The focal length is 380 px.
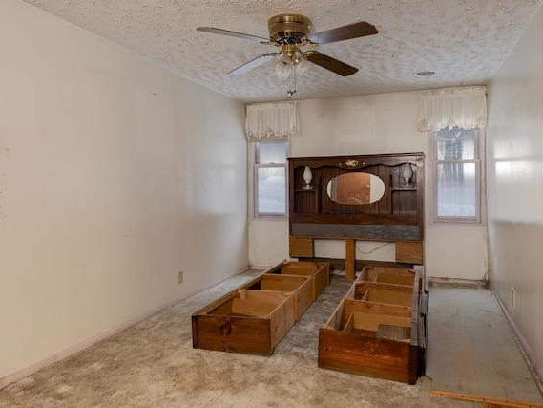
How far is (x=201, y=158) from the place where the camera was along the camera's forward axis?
4.41m

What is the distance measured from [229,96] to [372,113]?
187 centimetres

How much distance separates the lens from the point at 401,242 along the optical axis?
455 cm

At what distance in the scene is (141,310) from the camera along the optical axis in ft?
11.4

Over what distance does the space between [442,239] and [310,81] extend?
2.52 meters

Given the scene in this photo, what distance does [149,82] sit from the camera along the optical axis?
3584 mm

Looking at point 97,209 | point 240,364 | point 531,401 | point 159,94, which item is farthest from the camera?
point 159,94

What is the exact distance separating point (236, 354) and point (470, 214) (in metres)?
3.43

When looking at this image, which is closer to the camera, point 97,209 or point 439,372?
point 439,372

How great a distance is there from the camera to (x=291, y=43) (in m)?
2.50

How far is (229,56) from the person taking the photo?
11.4ft

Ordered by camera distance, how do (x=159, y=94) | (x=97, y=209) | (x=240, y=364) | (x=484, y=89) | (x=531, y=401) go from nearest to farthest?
1. (x=531, y=401)
2. (x=240, y=364)
3. (x=97, y=209)
4. (x=159, y=94)
5. (x=484, y=89)

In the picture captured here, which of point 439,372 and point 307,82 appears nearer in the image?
point 439,372

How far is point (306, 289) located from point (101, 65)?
102 inches

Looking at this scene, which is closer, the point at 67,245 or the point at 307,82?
the point at 67,245

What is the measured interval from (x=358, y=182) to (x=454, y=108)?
144 cm

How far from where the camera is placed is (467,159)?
4585 mm

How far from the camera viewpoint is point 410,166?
4.59 m

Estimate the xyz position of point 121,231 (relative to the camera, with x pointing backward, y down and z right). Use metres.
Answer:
(-3.25, 0.23, -1.26)

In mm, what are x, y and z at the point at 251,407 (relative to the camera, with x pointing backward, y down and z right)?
(-2030, 1080, -105)

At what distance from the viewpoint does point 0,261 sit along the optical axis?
2334mm

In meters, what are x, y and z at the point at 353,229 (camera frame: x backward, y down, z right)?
(-4.74, 0.32, 1.03)

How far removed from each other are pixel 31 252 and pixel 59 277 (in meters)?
0.28
